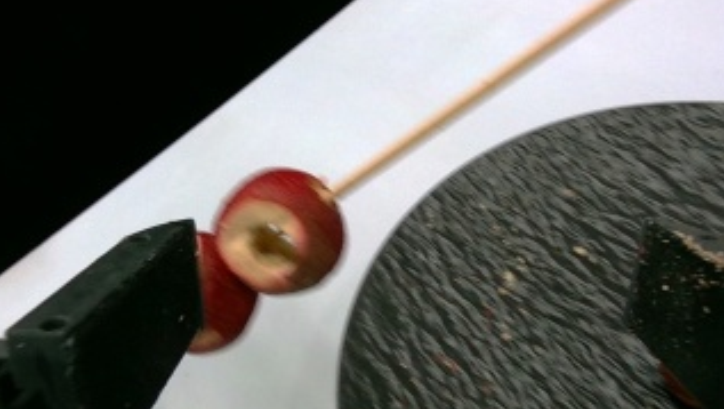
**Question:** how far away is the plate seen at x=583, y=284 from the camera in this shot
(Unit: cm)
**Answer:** About 18cm

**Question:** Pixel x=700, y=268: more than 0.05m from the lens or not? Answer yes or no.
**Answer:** Yes

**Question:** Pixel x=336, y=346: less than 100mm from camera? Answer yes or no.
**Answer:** No

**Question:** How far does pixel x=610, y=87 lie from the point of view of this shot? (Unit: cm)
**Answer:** About 26cm

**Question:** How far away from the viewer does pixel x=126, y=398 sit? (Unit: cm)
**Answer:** About 7cm

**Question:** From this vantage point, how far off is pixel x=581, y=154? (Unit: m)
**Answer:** About 0.21m

